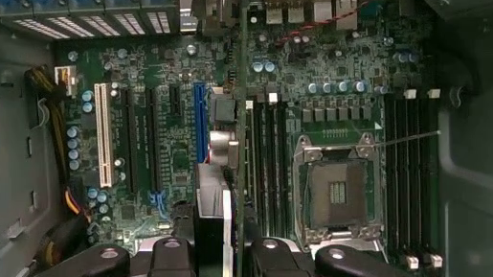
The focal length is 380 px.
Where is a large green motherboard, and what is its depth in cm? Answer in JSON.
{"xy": [324, 83], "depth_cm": 31.8}
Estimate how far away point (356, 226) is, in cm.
32.7
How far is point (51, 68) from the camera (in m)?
0.311
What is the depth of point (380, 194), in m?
0.328
